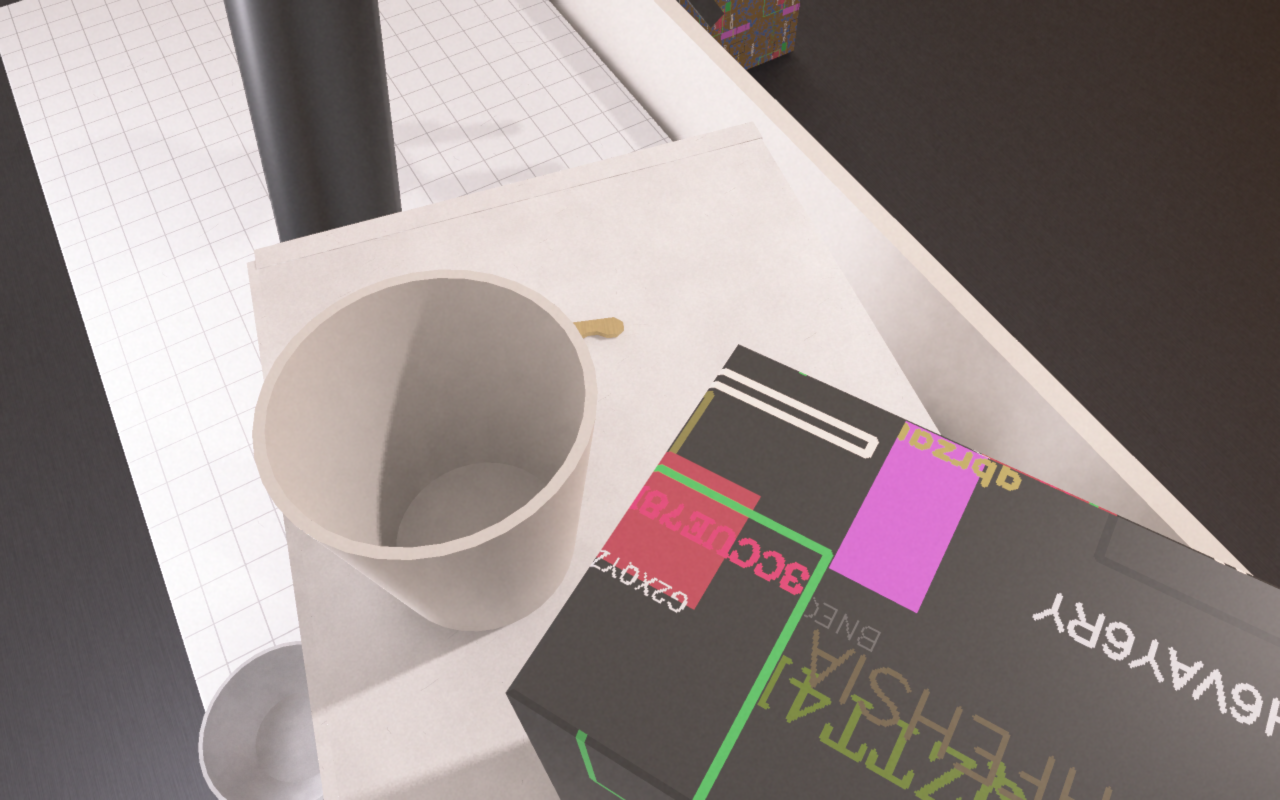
Prompt: how far is it the cup located at (436, 441) to the spot at (1052, 427)
Response: approx. 0.577 m

Prompt: Depth to the bowl located at (262, 731), please.
Response: approx. 0.739 m

Prompt: If I'm looking through this camera, how far away is the spot at (738, 81)?
Response: approx. 0.935 m

